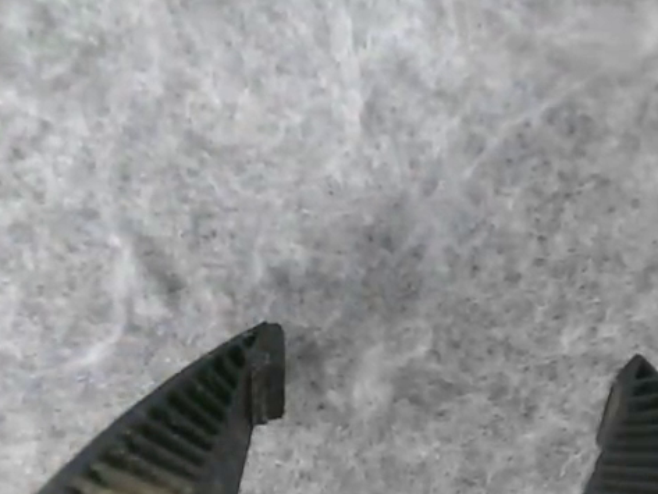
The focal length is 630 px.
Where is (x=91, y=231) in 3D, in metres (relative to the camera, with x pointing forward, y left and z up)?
(0.116, 0.044, 0.003)

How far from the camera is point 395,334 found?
127 millimetres

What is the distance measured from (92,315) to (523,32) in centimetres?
9.7

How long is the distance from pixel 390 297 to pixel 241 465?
4.2cm

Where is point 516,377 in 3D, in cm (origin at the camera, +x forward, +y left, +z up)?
(13.1, -3.9, -2.7)

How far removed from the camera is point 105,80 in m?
0.111

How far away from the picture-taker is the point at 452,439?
13.3 cm

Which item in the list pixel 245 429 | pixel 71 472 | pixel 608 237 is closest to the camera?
pixel 71 472

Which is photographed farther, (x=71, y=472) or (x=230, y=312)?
(x=230, y=312)

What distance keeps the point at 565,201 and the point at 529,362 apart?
0.112 ft

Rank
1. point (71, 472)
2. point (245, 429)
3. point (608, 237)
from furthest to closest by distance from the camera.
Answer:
point (608, 237) → point (245, 429) → point (71, 472)

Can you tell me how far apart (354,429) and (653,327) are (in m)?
0.066

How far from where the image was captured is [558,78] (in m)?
0.120

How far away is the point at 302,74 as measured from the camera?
0.114 m

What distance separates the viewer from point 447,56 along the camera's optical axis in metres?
0.117

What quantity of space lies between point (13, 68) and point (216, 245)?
4.6 cm

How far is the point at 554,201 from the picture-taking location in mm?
125

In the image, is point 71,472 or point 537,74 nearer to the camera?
point 71,472

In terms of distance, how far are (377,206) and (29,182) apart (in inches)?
2.50

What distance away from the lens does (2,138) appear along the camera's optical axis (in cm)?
11.0

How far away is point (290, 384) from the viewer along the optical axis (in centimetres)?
12.6

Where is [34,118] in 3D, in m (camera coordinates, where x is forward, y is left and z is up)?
(0.110, 0.052, 0.023)
